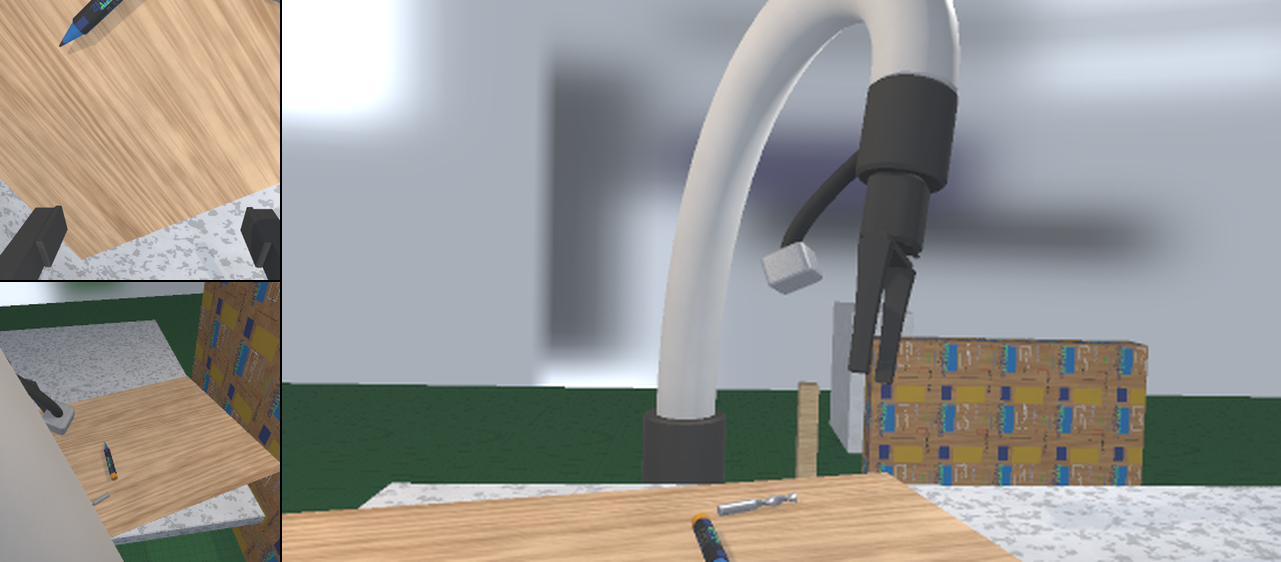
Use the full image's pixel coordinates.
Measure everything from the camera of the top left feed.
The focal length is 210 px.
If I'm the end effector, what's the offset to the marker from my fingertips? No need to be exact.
left by 2 inches, then up by 3 inches, then forward by 5 inches
